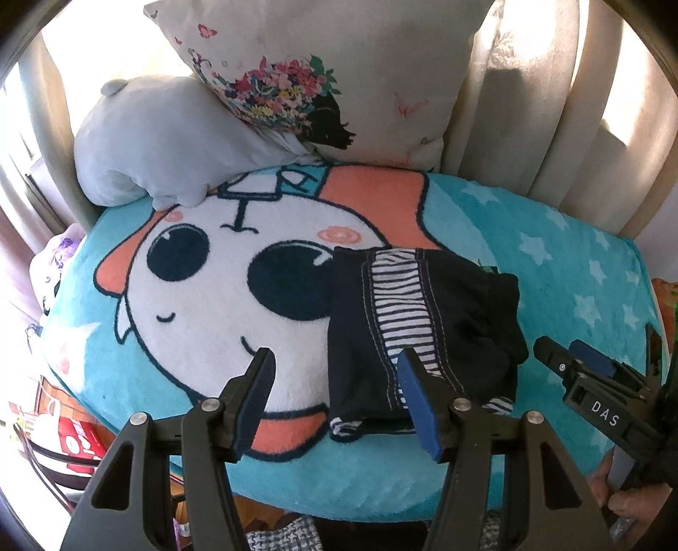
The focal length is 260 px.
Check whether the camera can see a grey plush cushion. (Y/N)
Y

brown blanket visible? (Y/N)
N

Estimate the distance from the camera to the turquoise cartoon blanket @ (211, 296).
24.0 centimetres, roughly.

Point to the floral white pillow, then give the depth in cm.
(321, 80), 19.3 centimetres

